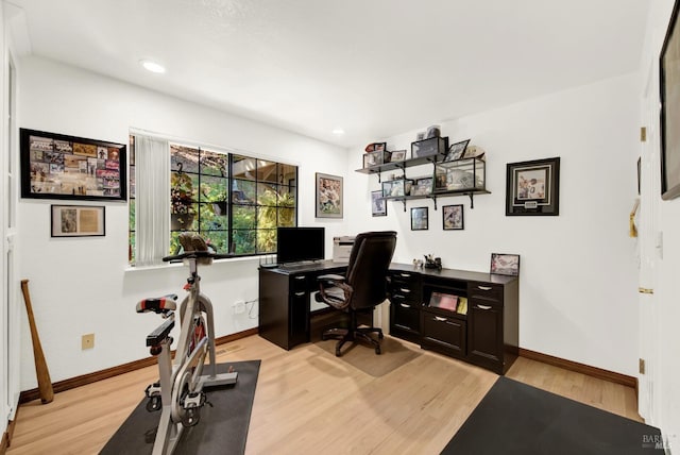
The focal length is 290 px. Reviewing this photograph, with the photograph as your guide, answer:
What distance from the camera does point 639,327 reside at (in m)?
2.20

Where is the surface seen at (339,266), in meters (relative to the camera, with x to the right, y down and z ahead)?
(-0.01, 0.47, 3.55)

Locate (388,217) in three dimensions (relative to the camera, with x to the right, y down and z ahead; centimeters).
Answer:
(67, -14, 406)

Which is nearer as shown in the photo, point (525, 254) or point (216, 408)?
point (216, 408)

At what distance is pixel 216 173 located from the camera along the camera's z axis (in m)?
3.22

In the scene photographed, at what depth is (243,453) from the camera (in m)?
1.66

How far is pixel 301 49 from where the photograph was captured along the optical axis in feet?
6.76

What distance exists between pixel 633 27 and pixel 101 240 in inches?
161

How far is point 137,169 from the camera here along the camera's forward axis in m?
2.62

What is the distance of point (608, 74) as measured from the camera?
237 centimetres

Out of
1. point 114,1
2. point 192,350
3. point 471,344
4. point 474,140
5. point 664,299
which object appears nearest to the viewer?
point 664,299

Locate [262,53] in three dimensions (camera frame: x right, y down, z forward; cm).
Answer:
(-56, -126, 212)

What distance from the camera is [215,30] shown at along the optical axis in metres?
1.88

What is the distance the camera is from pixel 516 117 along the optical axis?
115 inches

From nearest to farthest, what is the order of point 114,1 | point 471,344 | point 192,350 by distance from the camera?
1. point 114,1
2. point 192,350
3. point 471,344

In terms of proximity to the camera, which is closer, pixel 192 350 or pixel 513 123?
pixel 192 350

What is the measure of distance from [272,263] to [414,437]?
232 cm

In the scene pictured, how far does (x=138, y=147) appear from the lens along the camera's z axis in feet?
8.55

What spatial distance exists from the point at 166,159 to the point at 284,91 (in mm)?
1273

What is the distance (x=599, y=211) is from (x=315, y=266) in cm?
277

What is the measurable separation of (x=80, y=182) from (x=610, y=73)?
4344 mm

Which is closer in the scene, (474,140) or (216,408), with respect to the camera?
(216,408)

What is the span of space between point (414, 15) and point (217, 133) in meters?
2.26
